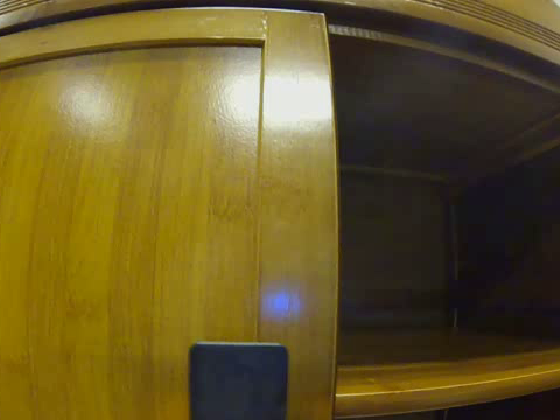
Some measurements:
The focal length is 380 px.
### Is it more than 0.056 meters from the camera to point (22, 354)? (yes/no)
Yes.

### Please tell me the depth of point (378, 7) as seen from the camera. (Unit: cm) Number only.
19.9

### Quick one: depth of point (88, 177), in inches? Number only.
5.7

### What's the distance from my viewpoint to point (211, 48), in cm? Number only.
17.4

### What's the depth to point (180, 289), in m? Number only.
0.137

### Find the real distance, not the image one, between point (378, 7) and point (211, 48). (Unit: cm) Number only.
11.1

